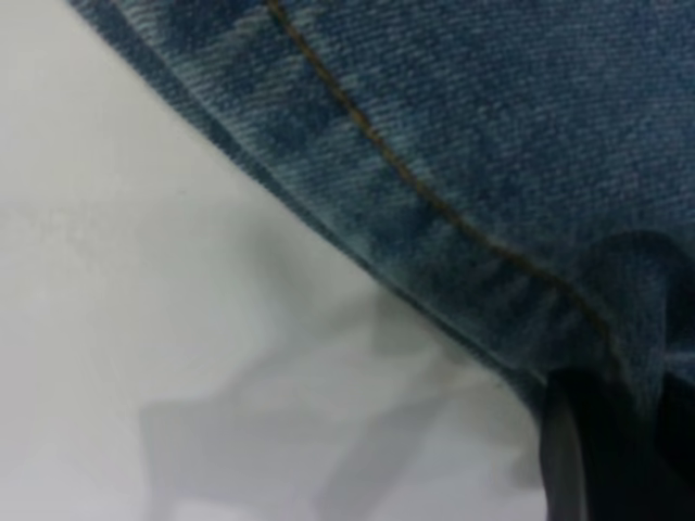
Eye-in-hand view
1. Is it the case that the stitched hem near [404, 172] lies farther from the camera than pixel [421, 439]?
no
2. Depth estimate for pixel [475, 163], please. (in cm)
I'd estimate 11.6 centimetres.
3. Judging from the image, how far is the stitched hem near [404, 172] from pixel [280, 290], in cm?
Around 3.4 centimetres, point to point.
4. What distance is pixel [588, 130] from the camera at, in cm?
11.4 centimetres or so.
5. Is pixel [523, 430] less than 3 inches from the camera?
no
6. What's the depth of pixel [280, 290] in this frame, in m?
I'd estimate 0.130 metres.
